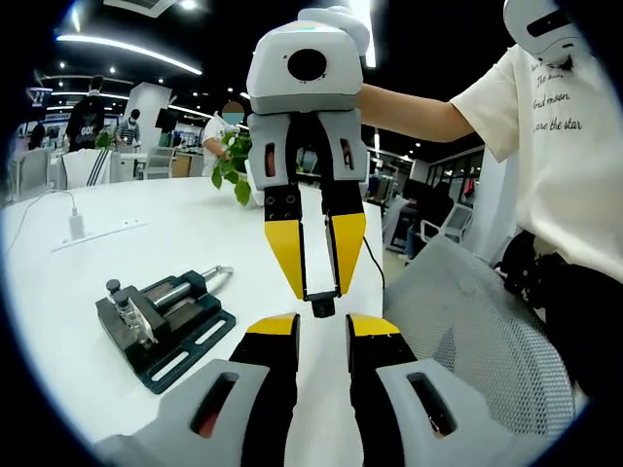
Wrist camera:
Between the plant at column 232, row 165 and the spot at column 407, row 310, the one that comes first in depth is the spot at column 407, row 310.
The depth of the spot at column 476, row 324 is 0.169 m.
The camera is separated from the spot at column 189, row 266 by 0.303 m.
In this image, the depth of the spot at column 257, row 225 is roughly 0.594 m.
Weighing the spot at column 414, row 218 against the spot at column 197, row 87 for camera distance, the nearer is the spot at column 414, row 218.
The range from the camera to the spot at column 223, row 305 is 0.246 m.
